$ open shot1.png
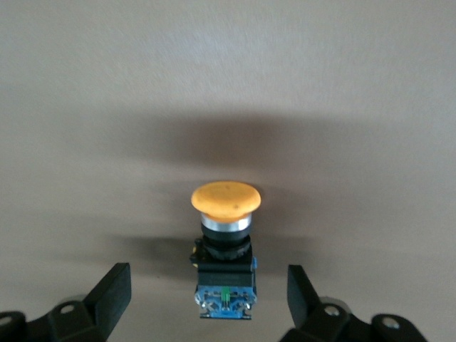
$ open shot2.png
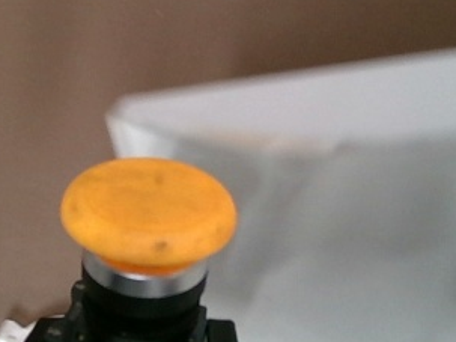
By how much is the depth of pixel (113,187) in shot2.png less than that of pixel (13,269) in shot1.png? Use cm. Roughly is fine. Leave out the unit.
7

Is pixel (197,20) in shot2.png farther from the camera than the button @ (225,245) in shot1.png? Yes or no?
Yes

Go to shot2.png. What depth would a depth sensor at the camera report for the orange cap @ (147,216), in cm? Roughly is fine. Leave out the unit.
12

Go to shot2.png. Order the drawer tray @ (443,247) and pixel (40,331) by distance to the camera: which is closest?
pixel (40,331)

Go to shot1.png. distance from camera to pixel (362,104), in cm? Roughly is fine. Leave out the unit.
16

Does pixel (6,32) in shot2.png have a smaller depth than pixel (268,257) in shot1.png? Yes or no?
No

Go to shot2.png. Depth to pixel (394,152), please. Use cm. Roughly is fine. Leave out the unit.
18

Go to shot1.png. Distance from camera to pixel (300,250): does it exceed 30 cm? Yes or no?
No

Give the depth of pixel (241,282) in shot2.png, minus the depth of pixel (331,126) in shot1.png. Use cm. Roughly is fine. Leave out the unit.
5

